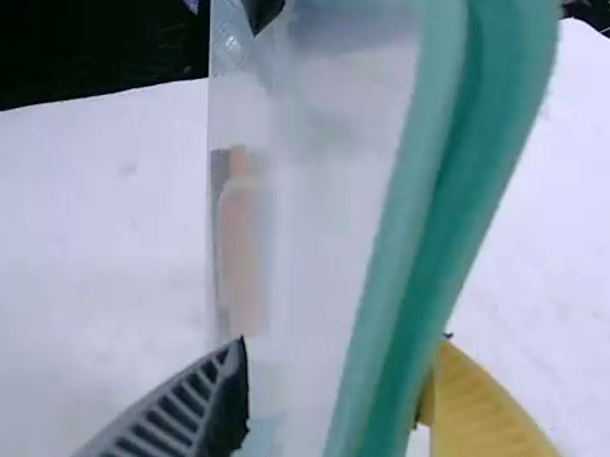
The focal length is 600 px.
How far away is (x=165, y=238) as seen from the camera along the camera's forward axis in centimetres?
38.9

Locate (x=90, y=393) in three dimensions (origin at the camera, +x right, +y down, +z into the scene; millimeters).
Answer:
(-107, 82, 298)

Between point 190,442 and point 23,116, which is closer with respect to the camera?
point 190,442

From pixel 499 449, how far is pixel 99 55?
2.372 ft

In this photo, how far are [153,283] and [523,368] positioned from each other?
0.22 metres

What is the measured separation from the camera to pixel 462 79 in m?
0.10

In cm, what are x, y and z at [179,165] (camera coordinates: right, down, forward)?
(-9.4, -4.8, 45.0)

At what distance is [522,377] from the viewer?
1.090 feet

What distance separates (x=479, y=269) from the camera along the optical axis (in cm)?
39.4

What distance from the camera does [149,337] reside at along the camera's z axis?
12.88 inches

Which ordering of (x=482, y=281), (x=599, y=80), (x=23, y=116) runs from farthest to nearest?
(x=599, y=80) > (x=23, y=116) > (x=482, y=281)

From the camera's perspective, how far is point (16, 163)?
43.3cm

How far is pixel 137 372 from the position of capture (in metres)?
0.31

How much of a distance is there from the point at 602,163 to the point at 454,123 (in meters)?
0.45

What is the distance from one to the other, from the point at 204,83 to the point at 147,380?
0.32 metres

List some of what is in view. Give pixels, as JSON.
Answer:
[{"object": "pouch", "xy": [312, 181]}]

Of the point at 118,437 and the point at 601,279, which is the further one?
the point at 601,279

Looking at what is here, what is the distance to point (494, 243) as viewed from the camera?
415 millimetres
